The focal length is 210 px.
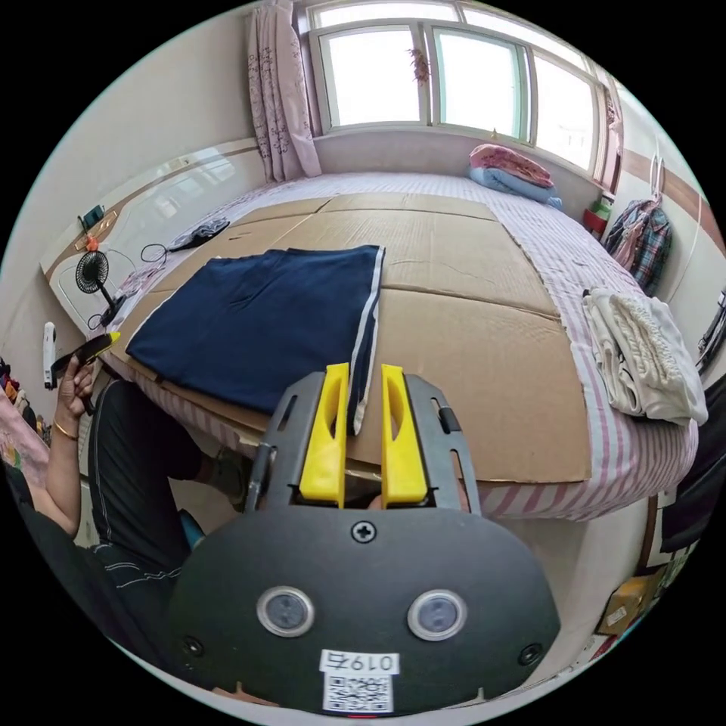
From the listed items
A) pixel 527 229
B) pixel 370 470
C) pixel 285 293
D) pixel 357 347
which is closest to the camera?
pixel 370 470

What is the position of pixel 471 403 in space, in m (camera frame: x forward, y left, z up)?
(0.300, -0.170, -0.054)

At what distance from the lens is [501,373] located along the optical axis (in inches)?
12.61

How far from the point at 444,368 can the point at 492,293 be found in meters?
0.27

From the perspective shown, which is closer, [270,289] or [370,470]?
[370,470]

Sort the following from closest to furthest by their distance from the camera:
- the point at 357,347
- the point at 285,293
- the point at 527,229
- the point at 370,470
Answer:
the point at 370,470 < the point at 357,347 < the point at 285,293 < the point at 527,229

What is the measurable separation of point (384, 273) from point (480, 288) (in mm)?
239

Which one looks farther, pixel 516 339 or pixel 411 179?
pixel 411 179

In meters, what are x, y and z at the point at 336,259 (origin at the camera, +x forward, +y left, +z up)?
(0.510, 0.064, 0.282)

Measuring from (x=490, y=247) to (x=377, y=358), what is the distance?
1.946ft

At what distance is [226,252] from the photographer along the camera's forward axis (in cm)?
76.5

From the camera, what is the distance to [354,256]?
49.7cm

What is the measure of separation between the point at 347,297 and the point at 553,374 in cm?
43.9

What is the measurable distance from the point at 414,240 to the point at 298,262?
38.2 centimetres

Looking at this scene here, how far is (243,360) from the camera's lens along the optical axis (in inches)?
14.90

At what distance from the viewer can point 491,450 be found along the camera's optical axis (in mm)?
259

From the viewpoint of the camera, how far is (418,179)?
1.48 m

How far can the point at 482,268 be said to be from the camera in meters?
0.50

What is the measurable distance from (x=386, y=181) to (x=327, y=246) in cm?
148.5

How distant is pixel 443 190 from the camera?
116.2 centimetres

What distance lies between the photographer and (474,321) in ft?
1.28

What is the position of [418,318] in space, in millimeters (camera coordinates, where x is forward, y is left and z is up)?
(405, -114, 97)
